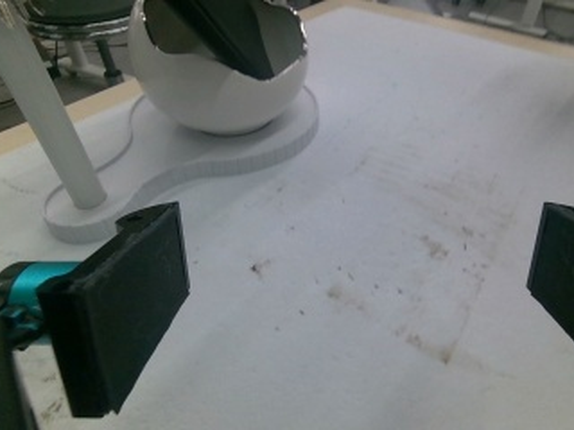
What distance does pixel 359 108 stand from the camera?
0.38 meters

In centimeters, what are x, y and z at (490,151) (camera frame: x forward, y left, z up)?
(32.4, -17.8, 5.6)

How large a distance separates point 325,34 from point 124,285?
528 mm

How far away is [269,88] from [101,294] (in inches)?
9.33

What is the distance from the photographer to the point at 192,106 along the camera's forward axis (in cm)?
28.4

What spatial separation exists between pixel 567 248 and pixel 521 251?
187 mm

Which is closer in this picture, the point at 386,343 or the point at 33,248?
the point at 386,343

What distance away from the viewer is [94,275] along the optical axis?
6.9 centimetres

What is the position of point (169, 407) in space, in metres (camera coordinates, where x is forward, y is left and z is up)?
(0.187, 0.054, -0.090)

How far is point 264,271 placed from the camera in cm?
24.2

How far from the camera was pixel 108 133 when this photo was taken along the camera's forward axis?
34.5 cm

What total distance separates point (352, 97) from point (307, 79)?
61 mm

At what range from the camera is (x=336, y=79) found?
42.9 cm

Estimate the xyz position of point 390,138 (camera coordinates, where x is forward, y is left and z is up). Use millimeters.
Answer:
(343, -93, 69)

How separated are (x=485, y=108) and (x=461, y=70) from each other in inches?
3.54

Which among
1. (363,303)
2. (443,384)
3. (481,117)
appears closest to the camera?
(443,384)

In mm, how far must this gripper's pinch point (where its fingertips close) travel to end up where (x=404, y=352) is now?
116

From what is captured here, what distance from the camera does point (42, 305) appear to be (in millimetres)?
64

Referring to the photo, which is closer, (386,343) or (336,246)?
(386,343)

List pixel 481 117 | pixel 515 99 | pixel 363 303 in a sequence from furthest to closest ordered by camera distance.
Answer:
pixel 515 99 → pixel 481 117 → pixel 363 303

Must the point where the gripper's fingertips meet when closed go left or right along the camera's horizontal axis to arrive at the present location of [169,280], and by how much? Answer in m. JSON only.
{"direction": "left", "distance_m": 0.048}

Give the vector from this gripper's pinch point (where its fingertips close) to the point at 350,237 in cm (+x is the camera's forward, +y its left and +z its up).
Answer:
(14.7, -2.3, -0.8)

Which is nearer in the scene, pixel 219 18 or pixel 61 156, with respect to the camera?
pixel 219 18

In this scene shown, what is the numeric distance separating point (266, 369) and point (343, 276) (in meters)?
0.07

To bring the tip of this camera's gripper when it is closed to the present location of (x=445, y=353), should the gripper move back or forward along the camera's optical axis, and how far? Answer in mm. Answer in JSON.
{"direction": "forward", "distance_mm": 85}

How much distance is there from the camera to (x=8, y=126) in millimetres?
1578

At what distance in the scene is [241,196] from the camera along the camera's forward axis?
0.961 feet
